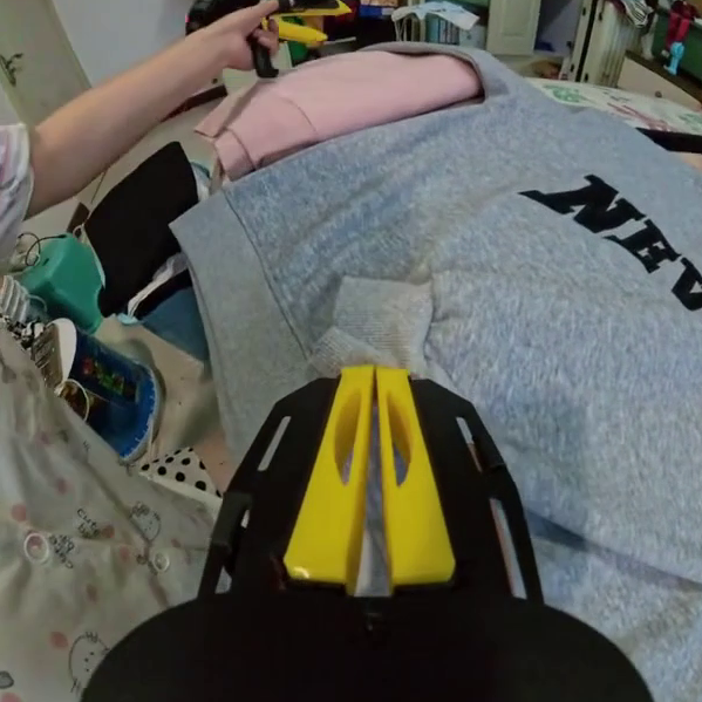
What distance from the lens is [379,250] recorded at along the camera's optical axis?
25.1 cm

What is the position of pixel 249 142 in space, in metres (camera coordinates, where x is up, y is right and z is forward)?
(0.234, -0.116, 0.327)

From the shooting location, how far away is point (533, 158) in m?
0.29

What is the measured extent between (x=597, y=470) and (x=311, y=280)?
231mm

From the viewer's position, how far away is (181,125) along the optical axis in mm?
1926

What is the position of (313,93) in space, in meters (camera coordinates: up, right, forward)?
(0.318, -0.051, 0.343)

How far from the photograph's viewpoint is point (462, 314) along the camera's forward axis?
0.659 ft

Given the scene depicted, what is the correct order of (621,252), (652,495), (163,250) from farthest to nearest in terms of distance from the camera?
(163,250) → (621,252) → (652,495)

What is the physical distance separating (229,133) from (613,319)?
0.44m

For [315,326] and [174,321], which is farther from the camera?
[174,321]

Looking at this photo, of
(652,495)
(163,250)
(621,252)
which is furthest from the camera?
(163,250)

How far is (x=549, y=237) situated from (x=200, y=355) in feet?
2.73

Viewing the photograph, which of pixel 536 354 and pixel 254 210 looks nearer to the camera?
pixel 536 354

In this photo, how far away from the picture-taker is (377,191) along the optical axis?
28.3 cm

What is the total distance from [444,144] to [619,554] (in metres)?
0.39

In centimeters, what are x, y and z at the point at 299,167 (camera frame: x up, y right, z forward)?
(18.9, -5.5, 31.4)

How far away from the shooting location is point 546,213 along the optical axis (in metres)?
0.25

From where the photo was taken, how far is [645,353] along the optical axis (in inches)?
6.98

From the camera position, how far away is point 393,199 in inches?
10.95

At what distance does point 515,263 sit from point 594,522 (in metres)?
0.18

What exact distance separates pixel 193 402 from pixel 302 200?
2.277 ft

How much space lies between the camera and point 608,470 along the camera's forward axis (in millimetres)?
149
